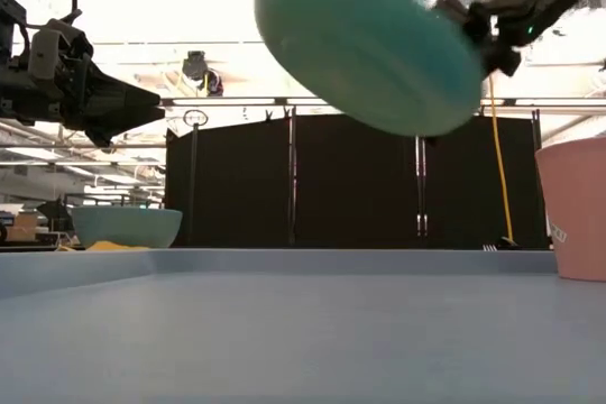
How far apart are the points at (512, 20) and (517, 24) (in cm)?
1.1
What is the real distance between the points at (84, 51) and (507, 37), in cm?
54.8
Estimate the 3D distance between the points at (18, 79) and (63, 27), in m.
0.07
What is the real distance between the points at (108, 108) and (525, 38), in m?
0.53
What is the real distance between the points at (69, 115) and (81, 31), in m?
0.09
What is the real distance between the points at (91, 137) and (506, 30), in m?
0.56
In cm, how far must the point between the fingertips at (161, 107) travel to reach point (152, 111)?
2.3
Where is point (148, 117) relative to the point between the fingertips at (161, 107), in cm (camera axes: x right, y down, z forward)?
-2.1, 0.9, 1.2
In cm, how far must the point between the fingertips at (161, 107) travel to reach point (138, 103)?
3.4
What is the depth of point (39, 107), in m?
0.39
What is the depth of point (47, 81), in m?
0.33
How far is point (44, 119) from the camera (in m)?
0.40
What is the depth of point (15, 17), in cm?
41.0
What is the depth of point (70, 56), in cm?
41.2
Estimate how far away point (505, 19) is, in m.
0.49
